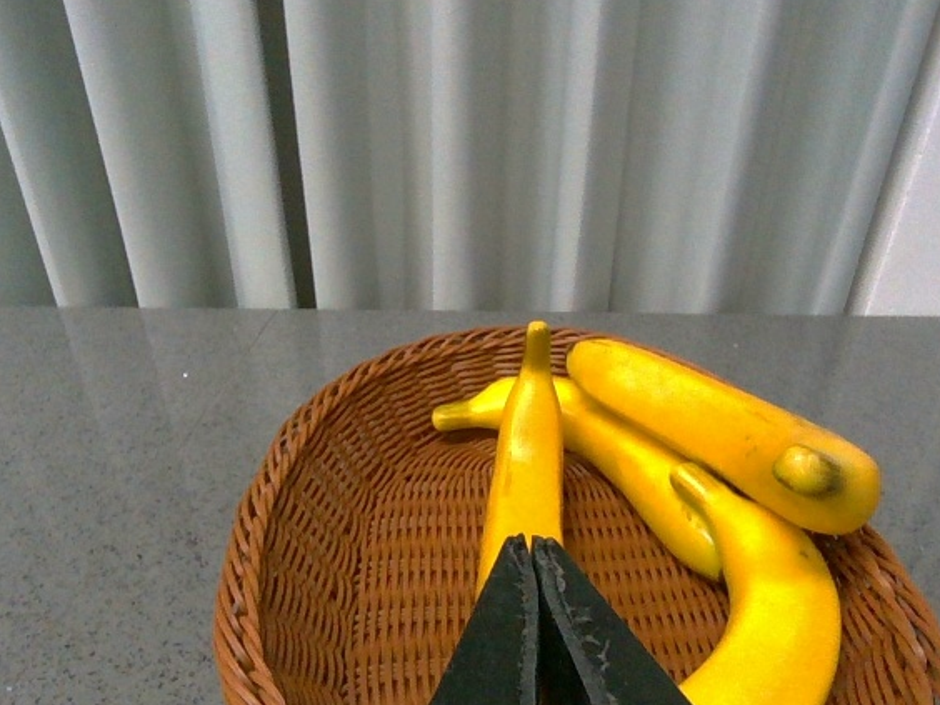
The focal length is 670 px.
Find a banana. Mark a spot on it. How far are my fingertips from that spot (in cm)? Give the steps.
Where the fingertips would meet: pixel (505, 552), depth ~ 10.0 cm
Banana: pixel (787, 462), depth ~ 21.2 cm
Ahead = object depth - fingertip depth = 21.2 - 10.0 = 11.2 cm
Right of the fingertips ~ 10.0 cm
Down from the fingertips ~ -0.3 cm
Total distance = sqrt(ahead**2 + right**2 + down**2) = sqrt(11.2**2 + 10.0**2 + (-0.3)**2) = 15.0 cm
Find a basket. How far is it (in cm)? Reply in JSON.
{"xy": [345, 587], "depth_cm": 30.5}
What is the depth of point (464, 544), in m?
0.34
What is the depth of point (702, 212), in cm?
60.5
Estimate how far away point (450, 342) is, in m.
0.41
